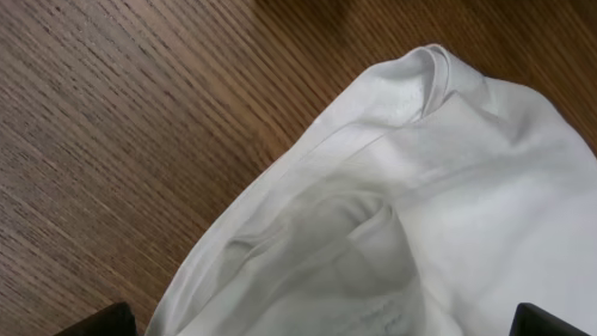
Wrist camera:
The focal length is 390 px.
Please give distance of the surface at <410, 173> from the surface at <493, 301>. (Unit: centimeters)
Estimated: 6.7 centimetres.

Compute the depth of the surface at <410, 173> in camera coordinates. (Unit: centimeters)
The camera is 14.0 centimetres from the surface at <410, 173>.

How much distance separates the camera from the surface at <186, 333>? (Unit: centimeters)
13.2 centimetres.

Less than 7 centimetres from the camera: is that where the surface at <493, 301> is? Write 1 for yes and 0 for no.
0

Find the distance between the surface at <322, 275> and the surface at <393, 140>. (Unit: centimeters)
5.5 centimetres

